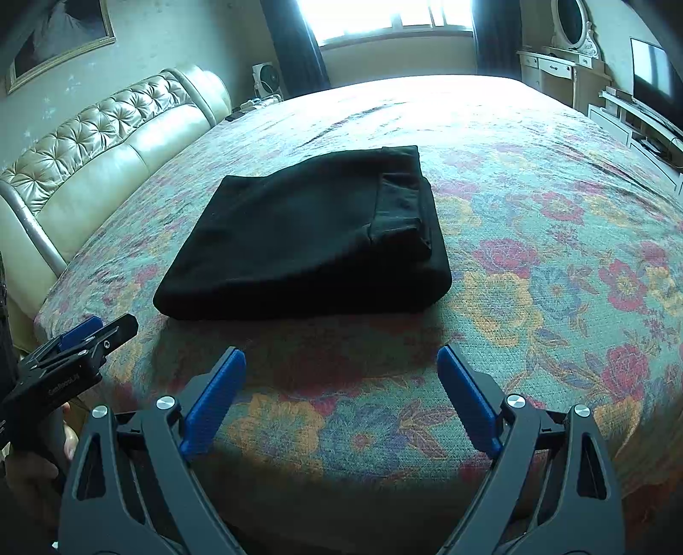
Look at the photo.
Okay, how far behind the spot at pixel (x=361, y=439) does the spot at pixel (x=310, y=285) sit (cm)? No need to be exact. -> 5 cm
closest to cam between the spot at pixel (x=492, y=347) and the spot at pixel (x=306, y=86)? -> the spot at pixel (x=492, y=347)
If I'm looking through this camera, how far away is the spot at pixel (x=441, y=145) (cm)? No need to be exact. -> 40 cm
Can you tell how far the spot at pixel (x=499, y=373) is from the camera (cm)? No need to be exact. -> 15 cm
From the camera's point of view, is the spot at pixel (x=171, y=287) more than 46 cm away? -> no
